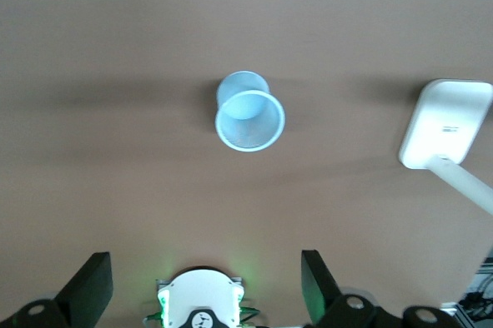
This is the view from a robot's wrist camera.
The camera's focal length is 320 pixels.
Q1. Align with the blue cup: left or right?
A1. Right.

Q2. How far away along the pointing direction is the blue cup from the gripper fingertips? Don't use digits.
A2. Thirty-seven centimetres.

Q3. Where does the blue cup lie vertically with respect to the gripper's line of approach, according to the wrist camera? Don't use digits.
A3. Five centimetres up.

